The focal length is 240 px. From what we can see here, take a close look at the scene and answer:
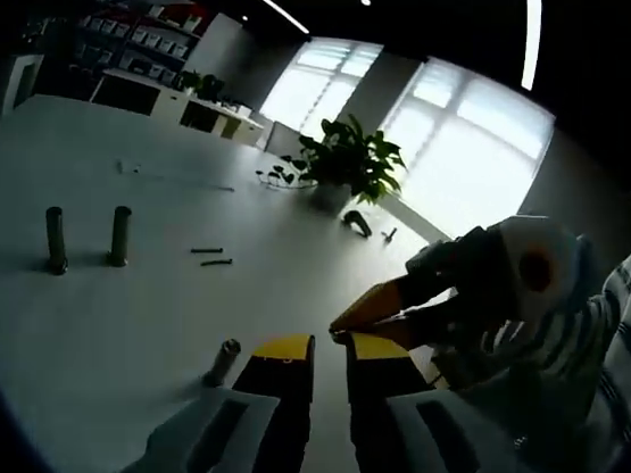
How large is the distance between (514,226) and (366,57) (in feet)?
11.990

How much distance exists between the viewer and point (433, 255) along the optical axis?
0.145m

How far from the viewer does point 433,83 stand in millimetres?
2139

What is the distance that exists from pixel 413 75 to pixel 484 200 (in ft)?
5.502

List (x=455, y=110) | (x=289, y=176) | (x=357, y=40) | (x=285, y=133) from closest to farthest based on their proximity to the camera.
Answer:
(x=289, y=176) → (x=285, y=133) → (x=455, y=110) → (x=357, y=40)

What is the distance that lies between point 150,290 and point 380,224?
1157 mm

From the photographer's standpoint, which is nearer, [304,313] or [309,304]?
[304,313]

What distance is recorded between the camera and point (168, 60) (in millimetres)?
3060

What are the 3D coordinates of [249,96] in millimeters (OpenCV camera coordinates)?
(-1341, -2767, 4069)

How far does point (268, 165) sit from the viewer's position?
102.2cm

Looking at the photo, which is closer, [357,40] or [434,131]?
[434,131]

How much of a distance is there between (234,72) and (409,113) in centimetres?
411.1

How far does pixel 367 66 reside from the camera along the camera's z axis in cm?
267.2

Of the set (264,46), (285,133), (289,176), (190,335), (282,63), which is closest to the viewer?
(190,335)

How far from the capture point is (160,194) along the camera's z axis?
1.182ft

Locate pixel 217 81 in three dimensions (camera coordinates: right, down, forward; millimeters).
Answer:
(-1534, -2356, 2911)

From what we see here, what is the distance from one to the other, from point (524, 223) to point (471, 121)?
2647 mm

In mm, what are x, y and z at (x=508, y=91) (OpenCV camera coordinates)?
(2096, -1574, 1616)

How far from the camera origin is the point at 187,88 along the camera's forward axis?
91.92 inches

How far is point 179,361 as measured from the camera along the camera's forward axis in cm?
16.6

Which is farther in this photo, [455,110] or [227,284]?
[455,110]

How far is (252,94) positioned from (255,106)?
14.01 inches

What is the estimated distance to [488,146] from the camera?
1842 millimetres
